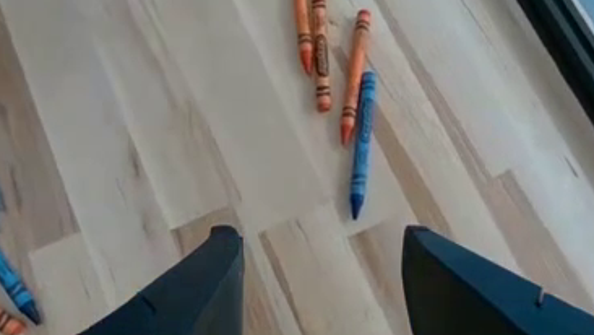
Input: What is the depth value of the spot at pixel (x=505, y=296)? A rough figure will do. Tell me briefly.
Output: It's roughly 75 mm from the lens.
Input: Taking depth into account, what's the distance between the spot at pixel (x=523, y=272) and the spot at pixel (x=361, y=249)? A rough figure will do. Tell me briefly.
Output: I'd say 99 mm.
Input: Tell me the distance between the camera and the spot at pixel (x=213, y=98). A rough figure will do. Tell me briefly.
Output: 316 mm or so.
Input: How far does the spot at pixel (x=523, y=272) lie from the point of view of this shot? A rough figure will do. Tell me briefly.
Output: The camera is 316 mm from the spot at pixel (x=523, y=272).
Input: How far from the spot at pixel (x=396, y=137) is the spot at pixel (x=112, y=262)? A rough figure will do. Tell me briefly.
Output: The distance is about 181 mm.
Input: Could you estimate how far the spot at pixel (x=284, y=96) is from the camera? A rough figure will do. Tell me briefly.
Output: It's roughly 323 mm from the lens.
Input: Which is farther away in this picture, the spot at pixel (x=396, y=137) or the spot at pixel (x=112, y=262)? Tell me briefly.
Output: The spot at pixel (x=396, y=137), it's more distant.
